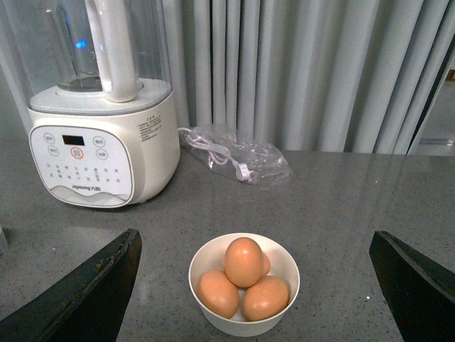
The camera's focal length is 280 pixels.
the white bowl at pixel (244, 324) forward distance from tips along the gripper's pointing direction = 80mm
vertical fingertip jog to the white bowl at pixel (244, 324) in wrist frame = down: 180mm
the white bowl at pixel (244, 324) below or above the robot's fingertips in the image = below
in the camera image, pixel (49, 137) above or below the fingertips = above
